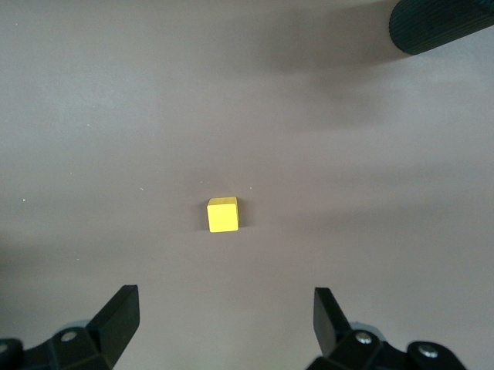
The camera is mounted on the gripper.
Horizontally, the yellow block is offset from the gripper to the left.
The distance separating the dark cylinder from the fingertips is 44.8 centimeters.
